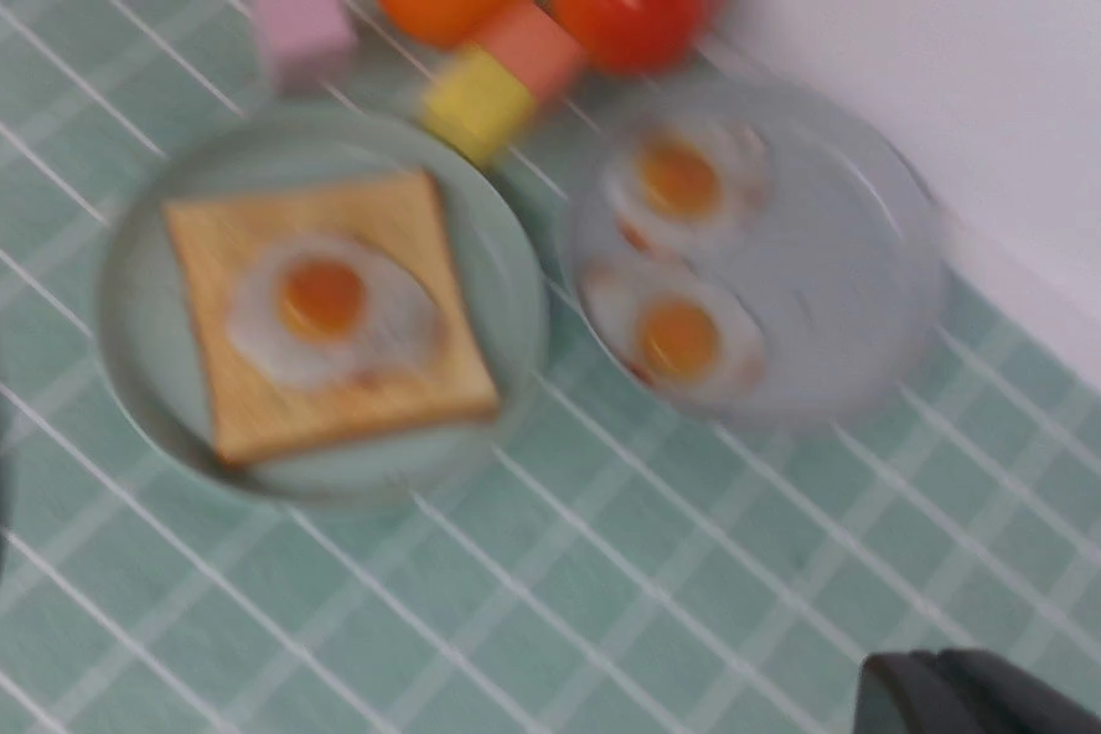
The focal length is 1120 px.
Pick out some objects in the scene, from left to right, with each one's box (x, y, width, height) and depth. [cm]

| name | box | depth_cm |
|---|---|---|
| green plate | [95, 104, 453, 406] | 47.2 |
| bread slice | [165, 171, 335, 295] | 48.9 |
| fried egg | [227, 234, 214, 155] | 46.0 |
| yellow block | [423, 46, 113, 119] | 49.7 |
| gray plate | [563, 79, 383, 349] | 54.3 |
| fried egg | [581, 260, 185, 150] | 50.9 |
| fried egg | [605, 122, 165, 140] | 53.4 |

